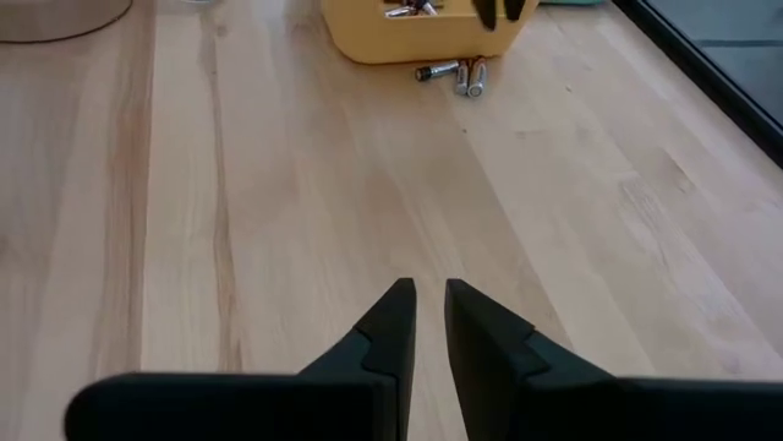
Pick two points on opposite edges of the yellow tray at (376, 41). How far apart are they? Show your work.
True span: about 16.5 cm
Opposite edges: (330, 31), (518, 31)
Span in pixels = 518 - 330 = 188 px
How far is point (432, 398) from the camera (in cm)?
20.0
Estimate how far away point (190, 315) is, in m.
0.203
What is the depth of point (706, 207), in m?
0.311
